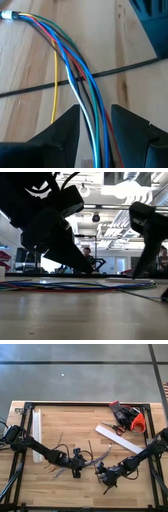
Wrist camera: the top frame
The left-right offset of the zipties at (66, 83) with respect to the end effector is 26 mm to the left.
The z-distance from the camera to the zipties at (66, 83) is 162 mm.
